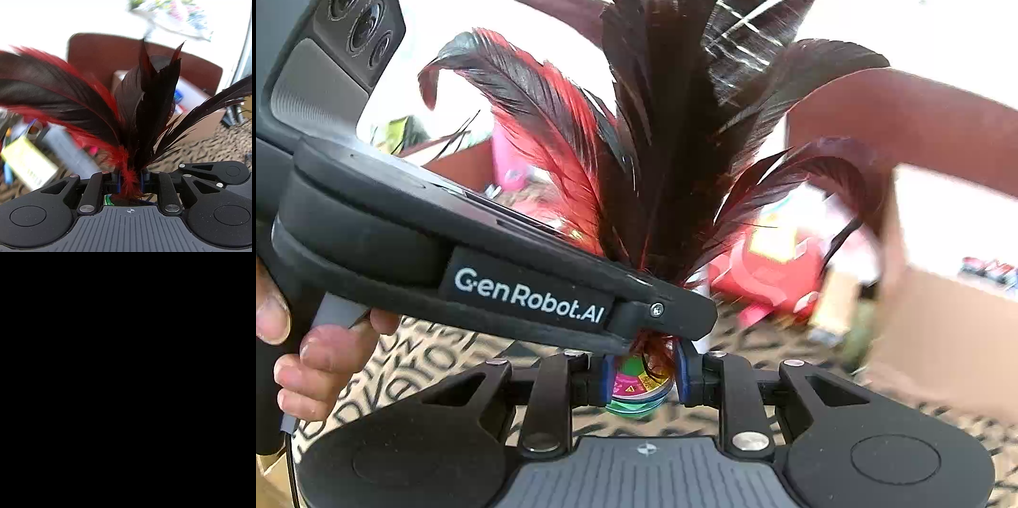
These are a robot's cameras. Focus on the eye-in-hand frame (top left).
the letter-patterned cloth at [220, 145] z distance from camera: 16.9 inches.
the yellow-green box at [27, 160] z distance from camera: 8.9 inches.
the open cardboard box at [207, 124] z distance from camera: 16.1 inches.
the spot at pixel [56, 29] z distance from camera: 12.4 inches.
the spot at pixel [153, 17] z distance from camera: 16.2 inches.
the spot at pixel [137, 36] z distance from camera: 17.3 inches.
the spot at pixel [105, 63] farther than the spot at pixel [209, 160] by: 3.2 inches.
